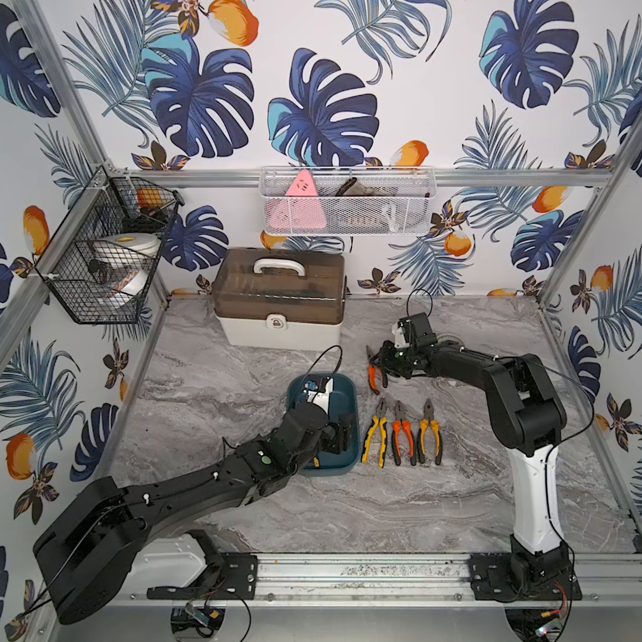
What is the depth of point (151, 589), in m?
0.743
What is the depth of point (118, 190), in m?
0.954
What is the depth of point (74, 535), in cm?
45.1
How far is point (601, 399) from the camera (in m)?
1.020
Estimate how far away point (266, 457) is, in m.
0.626
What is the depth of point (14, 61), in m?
0.696
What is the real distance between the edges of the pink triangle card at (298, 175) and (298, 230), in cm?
12.1
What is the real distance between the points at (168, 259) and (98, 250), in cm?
35.5
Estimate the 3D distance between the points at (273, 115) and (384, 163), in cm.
27.2
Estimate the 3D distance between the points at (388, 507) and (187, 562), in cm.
41.6
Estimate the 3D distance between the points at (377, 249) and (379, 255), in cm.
2.5
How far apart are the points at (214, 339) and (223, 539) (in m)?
0.529
